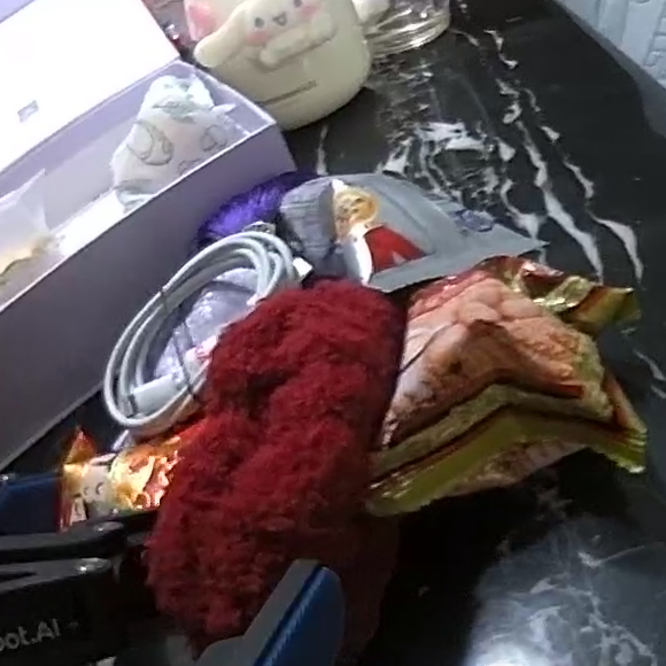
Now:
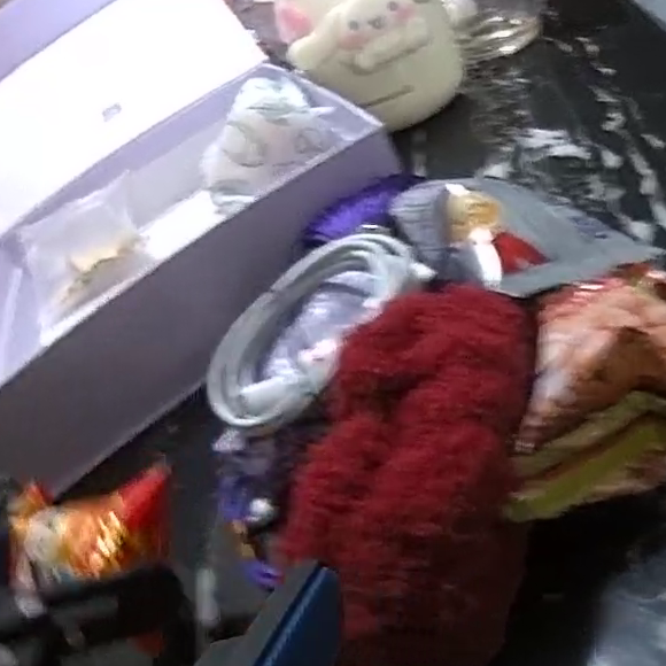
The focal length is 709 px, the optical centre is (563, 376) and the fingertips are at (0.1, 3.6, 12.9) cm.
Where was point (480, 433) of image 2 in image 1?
[336, 429]
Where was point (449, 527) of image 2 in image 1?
[302, 522]
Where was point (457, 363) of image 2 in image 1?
[318, 359]
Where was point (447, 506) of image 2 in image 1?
[299, 502]
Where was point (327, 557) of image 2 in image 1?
[189, 553]
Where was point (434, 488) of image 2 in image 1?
[289, 484]
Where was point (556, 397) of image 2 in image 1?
[411, 392]
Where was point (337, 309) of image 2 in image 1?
[221, 307]
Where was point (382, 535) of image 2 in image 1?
[241, 530]
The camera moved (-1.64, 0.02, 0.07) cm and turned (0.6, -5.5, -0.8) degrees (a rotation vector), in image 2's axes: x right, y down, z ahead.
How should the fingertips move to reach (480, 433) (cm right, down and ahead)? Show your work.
In image 1: (336, 429)
Lens distortion: too large to triangulate
Depth by eye: about 14.2 cm
Right of the camera = (x - centre x) * depth / focal length = (480 - 563) * 14.2 / 709 = -1.7 cm
Down from the camera = (y - centre y) * depth / focal length = (433 - 376) * 14.2 / 709 = 1.1 cm
From the fingertips = (right, down, depth) - fingertips = (-1.7, 1.1, 14.2) - (0.1, 3.6, 12.9) = (-1.8, -2.5, 1.3) cm
Would the fingertips close on that exact spot? no
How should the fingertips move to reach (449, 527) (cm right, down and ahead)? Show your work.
In image 1: (302, 522)
Lens distortion: too large to triangulate
Depth by eye: about 13.1 cm
Right of the camera = (x - centre x) * depth / focal length = (449 - 563) * 13.1 / 709 = -2.1 cm
Down from the camera = (y - centre y) * depth / focal length = (527 - 376) * 13.1 / 709 = 2.8 cm
From the fingertips = (right, down, depth) - fingertips = (-2.1, 2.8, 13.1) - (0.1, 3.6, 12.9) = (-2.2, -0.8, 0.2) cm
Would the fingertips close on that exact spot? maybe
